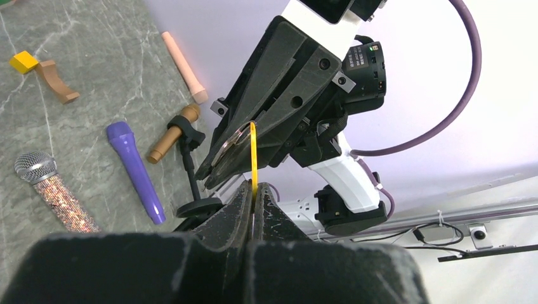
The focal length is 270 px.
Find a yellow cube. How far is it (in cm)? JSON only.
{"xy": [23, 61], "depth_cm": 46.2}
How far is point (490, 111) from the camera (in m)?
0.67
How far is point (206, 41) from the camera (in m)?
0.81
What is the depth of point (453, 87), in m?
0.67
